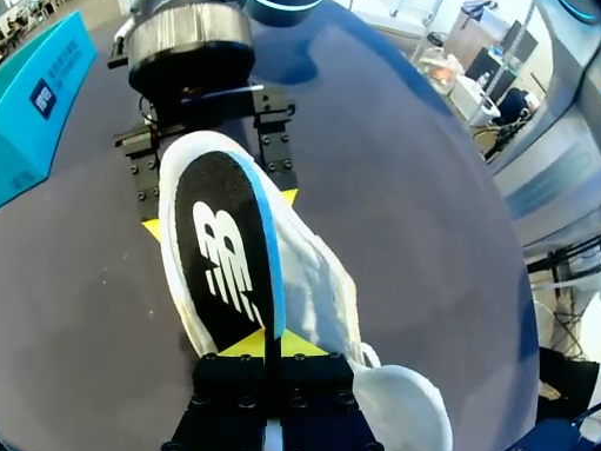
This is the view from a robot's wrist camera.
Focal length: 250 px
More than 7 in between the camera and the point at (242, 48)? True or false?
False.
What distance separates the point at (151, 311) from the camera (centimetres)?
Roughly 18.3 cm.
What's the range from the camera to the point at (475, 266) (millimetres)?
I'd estimate 248 mm.
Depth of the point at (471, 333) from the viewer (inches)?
Looks like 8.6 in.
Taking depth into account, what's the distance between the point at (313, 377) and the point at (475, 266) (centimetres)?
About 27.6 cm, straight-line.
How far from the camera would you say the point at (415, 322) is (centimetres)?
21.4 cm from the camera.
